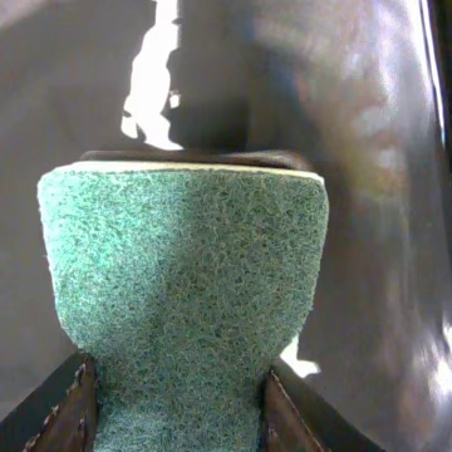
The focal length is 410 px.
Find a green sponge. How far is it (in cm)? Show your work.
Position in the image: (185, 240)
Endpoints: (57, 306), (310, 306)
Apparent size = 310 − 57 = 253 px
Physical size ≈ 5.2 cm
Distance = focal length × physical size / apparent size = 410 × 5.2 / 253 = 8.4 cm
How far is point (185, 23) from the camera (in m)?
0.102
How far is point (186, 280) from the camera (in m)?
0.079
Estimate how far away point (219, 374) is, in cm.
8.3
